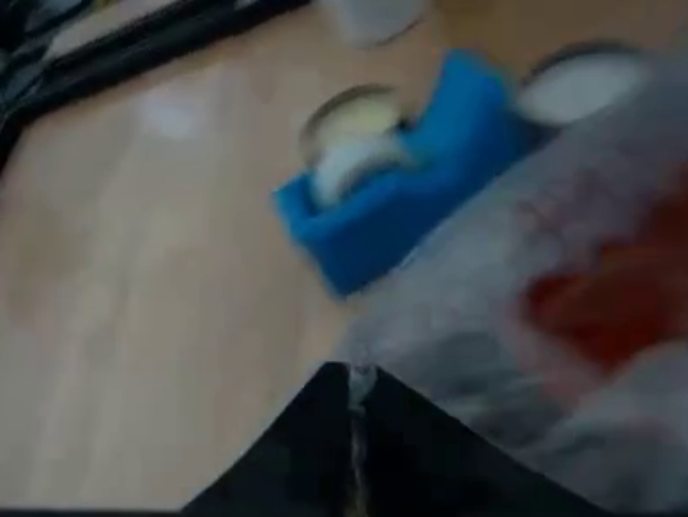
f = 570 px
Prompt: Looking at this photo, what's the depth of point (524, 108)? I need it in mm.
Response: 290 millimeters.

Prompt: How far off is point (140, 270) from whoever took this picture? I need it in mm.
Response: 379 millimeters.

Prompt: From this vantage point, how far off is point (214, 363)? I need it in mm.
Response: 311 millimeters.

